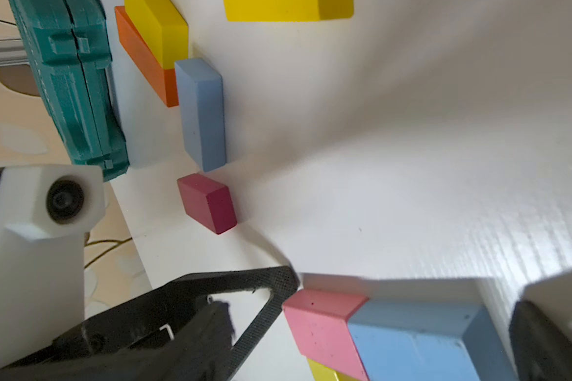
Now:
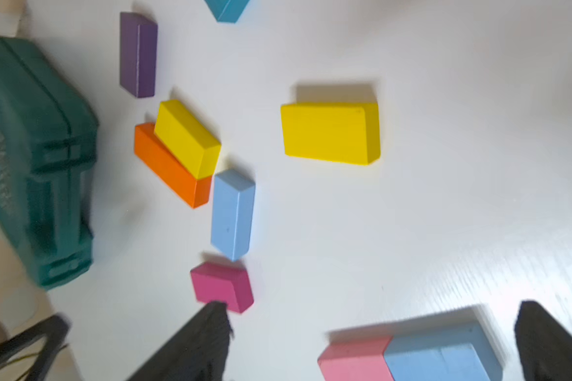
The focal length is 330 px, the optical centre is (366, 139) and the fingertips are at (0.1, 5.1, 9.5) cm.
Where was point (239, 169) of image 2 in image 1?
[205, 56]
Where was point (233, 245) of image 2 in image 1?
[200, 152]
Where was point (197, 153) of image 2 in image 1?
[157, 33]
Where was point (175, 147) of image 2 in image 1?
[141, 28]
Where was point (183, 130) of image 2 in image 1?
[144, 4]
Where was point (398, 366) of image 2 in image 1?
[364, 341]
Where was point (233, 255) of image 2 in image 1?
[202, 165]
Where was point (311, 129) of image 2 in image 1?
out of view
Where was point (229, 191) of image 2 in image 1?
[188, 83]
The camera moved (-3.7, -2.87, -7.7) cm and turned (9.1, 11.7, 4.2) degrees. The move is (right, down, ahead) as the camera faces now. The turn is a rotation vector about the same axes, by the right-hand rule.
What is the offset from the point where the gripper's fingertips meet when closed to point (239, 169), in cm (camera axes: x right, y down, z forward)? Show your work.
Match in image 1: (205, 56)
Lens distortion: small
Corrected for the turn = (205, 56) rotated by (-9.1, -11.7, -4.2) degrees = (112, 119)
Disparity in x = 112 - 239 = -127 px
Pixels from centre = 112 - 366 = -254 px
Depth = (focal length * move right - pixels from centre * move ahead) / disparity = (330 * (-3.7) - (-254) * (-7.7)) / (-127) = (-1221 - 1955.8) / (-127) = -3176.8 / (-127) = 25.0 cm
Right of the camera: about -9.6 cm
Down from the camera: about 2.1 cm
Offset = (right, down, depth) - fingertips = (-9.6, 2.1, 25.0) - (0.1, 5.1, 9.5) = (-9.7, -3.0, 15.5) cm
Between the fingers? no
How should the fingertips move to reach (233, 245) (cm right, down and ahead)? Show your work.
Match in image 1: (200, 152)
Lens distortion: small
Corrected for the turn = (200, 152) rotated by (-9.1, -11.7, -4.2) degrees = (103, 228)
Disparity in x = 103 - 233 = -130 px
Pixels from centre = 103 - 366 = -263 px
Depth = (focal length * move right - pixels from centre * move ahead) / disparity = (330 * (-3.7) - (-263) * (-7.7)) / (-130) = (-1221 - 2025.1) / (-130) = -3246.1 / (-130) = 25.0 cm
Right of the camera: about -10.1 cm
Down from the camera: about 7.5 cm
Offset = (right, down, depth) - fingertips = (-10.1, 7.5, 25.0) - (0.1, 5.1, 9.5) = (-10.2, 2.4, 15.5) cm
Between the fingers? no
